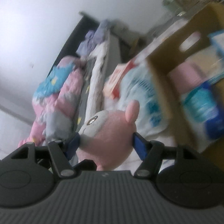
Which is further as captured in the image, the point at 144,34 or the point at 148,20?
the point at 144,34

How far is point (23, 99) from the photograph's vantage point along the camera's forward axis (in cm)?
314.0

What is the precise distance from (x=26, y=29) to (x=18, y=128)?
227.0 centimetres

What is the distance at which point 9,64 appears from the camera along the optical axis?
2147 millimetres

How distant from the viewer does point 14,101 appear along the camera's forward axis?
3.20m

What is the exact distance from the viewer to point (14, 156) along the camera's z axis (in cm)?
6.3

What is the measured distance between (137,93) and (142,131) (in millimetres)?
99

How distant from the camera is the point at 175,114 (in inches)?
8.78

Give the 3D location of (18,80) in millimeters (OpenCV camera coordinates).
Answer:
(-2372, -764, 2573)

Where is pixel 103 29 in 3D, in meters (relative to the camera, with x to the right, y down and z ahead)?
(-0.106, -1.096, 1.465)

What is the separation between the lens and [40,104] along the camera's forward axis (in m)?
1.50

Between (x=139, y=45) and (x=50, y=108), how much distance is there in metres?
1.25

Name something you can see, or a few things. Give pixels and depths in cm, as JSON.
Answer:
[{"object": "white plastic bag", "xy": [144, 96], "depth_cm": 30.6}]

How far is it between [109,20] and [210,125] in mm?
1993

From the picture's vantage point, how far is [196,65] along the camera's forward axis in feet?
0.94

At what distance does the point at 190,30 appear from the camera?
0.26m

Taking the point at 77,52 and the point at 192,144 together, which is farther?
the point at 77,52

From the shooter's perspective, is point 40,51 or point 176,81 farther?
point 40,51
